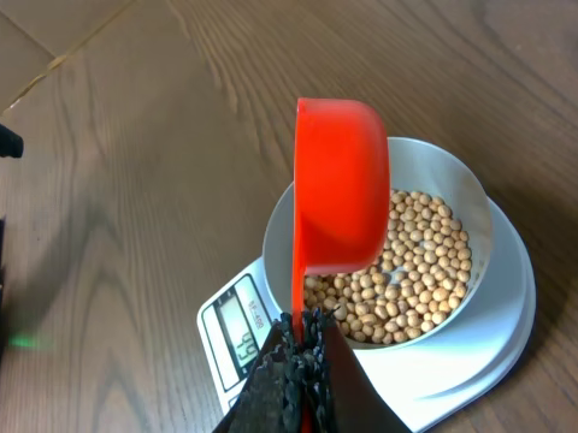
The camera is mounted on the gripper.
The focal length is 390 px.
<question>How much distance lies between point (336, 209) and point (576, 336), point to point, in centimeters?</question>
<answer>18.4</answer>
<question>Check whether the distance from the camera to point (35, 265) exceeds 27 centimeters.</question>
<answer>yes</answer>
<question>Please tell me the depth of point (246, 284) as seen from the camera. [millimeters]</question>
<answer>298</answer>
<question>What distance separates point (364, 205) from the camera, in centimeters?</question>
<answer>11.4</answer>
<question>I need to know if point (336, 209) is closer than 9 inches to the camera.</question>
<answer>yes</answer>
